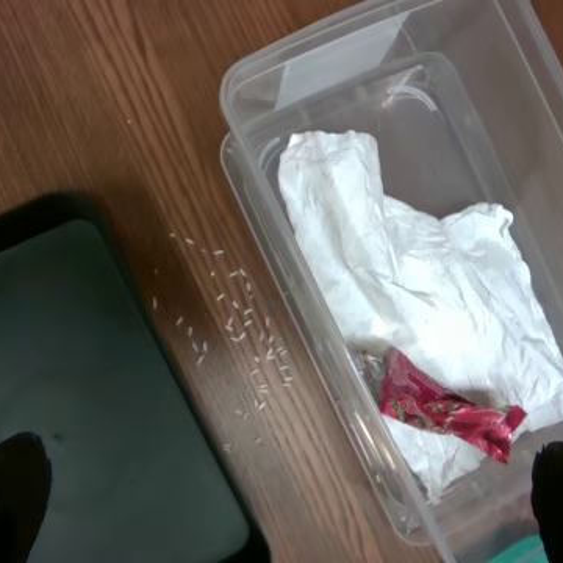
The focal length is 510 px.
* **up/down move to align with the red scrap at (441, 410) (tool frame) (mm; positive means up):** -155
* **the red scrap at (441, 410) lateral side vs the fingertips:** right
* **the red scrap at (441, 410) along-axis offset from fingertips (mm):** 199
